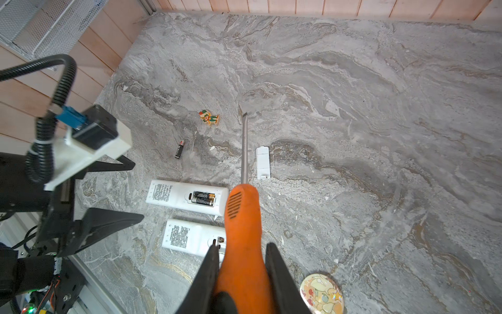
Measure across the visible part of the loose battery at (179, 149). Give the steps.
Actual size ≈ 4.1 cm
Opposite edges: (177, 158), (183, 140)
Size in the image = sqrt((183 - 177)^2 + (158 - 140)^2) = 19 px
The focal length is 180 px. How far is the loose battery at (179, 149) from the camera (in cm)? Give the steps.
Distance from the camera = focal length * actual size / size in the image = 180 * 4.1 / 19 = 38.8 cm
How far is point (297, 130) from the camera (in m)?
0.34
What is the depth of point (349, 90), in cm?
34.0
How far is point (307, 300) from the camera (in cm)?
25.2
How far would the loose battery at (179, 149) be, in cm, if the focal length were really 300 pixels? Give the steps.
Distance from the camera = focal length * actual size / size in the image = 300 * 4.1 / 19 = 64.7 cm
